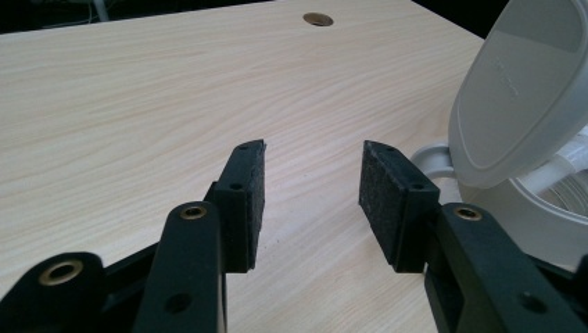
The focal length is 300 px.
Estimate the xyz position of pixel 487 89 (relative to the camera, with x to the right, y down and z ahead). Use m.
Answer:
(0.094, -0.037, 0.143)

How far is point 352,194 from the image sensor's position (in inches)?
10.00

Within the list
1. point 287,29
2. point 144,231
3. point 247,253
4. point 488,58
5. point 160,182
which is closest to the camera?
point 247,253

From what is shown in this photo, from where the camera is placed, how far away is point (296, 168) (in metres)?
0.27

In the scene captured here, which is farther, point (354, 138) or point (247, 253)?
point (354, 138)

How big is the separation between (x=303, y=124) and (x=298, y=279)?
157 millimetres

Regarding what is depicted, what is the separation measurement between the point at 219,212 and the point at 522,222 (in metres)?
0.15

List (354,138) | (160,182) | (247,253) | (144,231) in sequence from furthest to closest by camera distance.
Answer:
1. (354,138)
2. (160,182)
3. (144,231)
4. (247,253)

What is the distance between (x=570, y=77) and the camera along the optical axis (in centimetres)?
9.4

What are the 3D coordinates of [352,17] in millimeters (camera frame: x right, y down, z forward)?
(101, -249, 501)

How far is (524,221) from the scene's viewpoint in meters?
0.15

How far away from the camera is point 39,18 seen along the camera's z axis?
141.5 centimetres

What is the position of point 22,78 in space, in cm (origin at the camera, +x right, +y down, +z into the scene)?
(-26.4, -8.5, 29.2)

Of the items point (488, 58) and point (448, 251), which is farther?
point (488, 58)

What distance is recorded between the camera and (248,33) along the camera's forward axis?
41.3cm

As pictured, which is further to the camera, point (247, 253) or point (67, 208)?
point (67, 208)

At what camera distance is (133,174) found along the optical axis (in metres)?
0.24

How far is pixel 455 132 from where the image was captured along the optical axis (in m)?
0.17

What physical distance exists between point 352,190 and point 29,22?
1602 mm

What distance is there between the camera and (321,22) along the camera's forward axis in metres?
0.47

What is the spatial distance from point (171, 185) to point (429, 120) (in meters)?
0.28

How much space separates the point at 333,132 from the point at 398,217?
0.23 metres

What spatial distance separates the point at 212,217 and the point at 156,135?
22.2 centimetres
